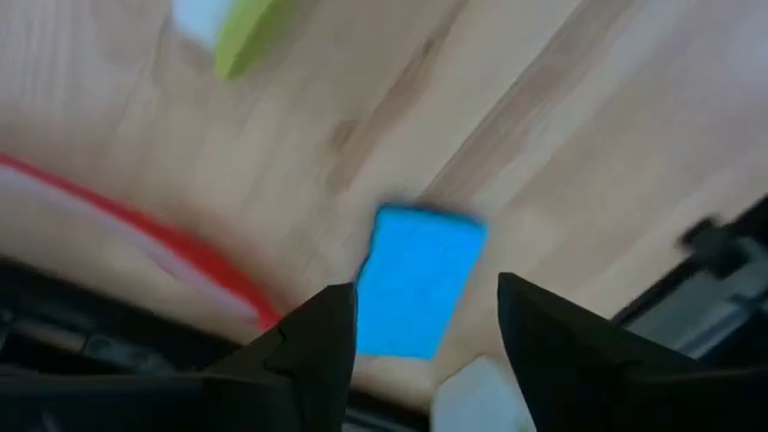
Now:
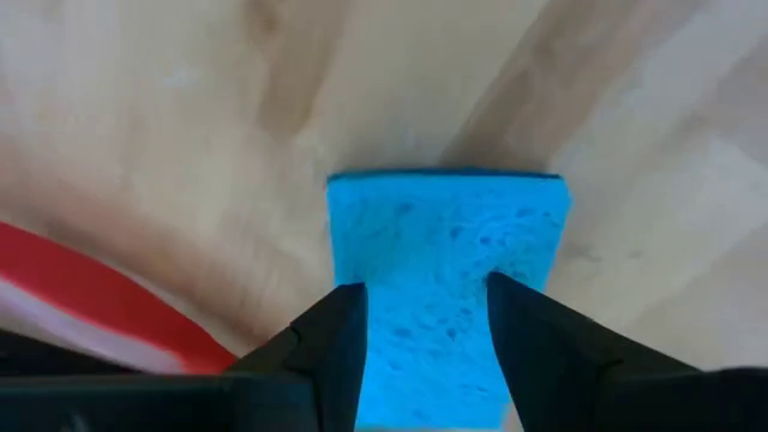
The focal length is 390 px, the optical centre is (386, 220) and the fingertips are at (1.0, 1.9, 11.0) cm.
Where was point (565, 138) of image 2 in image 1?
[465, 201]
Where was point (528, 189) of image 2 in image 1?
[464, 228]
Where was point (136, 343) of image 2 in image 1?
[226, 294]
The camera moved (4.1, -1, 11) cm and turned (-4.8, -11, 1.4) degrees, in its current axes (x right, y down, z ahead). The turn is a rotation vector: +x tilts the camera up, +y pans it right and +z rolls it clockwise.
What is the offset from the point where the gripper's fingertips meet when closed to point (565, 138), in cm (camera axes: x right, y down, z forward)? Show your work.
Same point in image 1: (465, 201)
Lens distortion: small
With the camera's turn undone = (465, 201) rotated by (4.8, 11, -1.4) degrees = (547, 163)
Disparity in y = 163 - 138 = 25 px
Pixels from centre = 163 - 220 = -57 px
Depth = (focal length · move down - pixels from centre · move ahead) / disparity = (390 · (-1) - (-57) · 11) / 25 = (-390 - (-627)) / 25 = 237 / 25 = 9.5 cm
Right of the camera = (x - centre x) · depth / focal length = (565 - 386) · 9.5 / 390 = 4.4 cm
Down from the camera = (y - centre y) · depth / focal length = (138 - 220) · 9.5 / 390 = -2.0 cm
Offset = (right, down, depth) - fingertips = (4.4, -2.0, 9.5) - (1.0, 1.9, 11.0) = (3.4, -3.9, -1.5) cm
If I closed now, would that point be between the fingertips? no
